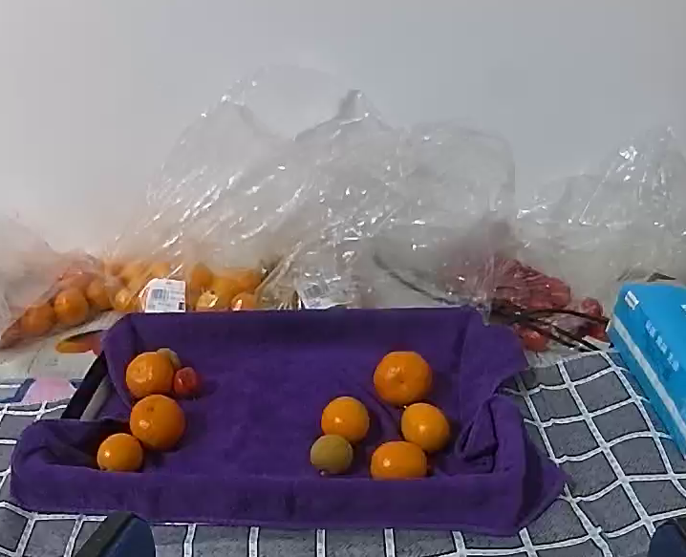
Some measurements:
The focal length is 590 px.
Which one is closer up, the surface at (546, 19) or the surface at (396, 361)? Answer in JSON.
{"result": "surface at (396, 361)"}

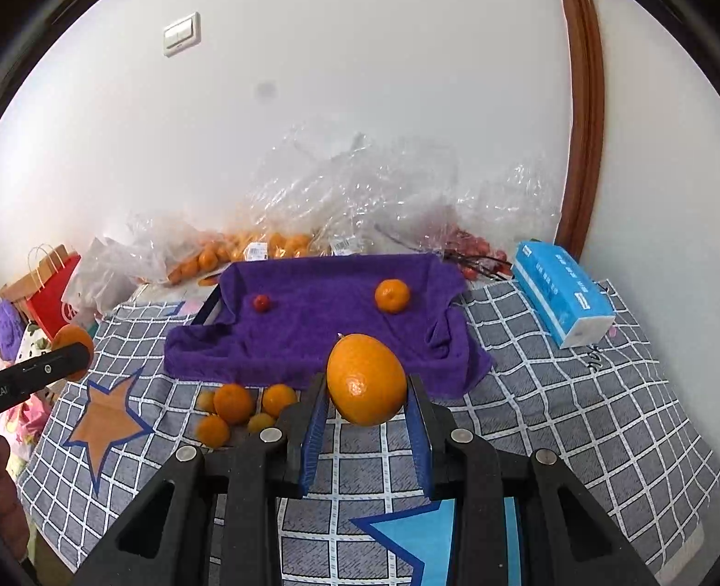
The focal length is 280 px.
Which one is closer up, the surface at (373, 177) or the surface at (488, 374)? Answer in JSON.
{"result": "surface at (488, 374)"}

